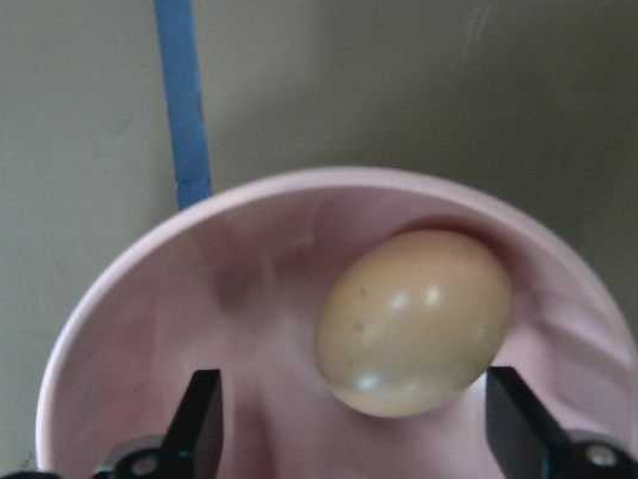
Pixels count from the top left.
Input: To center the gripper's aim on the egg near (413, 324), which vertical direction in the camera picture?
Output: up
Input: Operator question: is the egg near (413, 324) to the gripper's left in this view?
Output: No.
Input: Quick one: depth of the egg near (413, 324)? Report lengths in meters. Just the number.
Output: 0.138
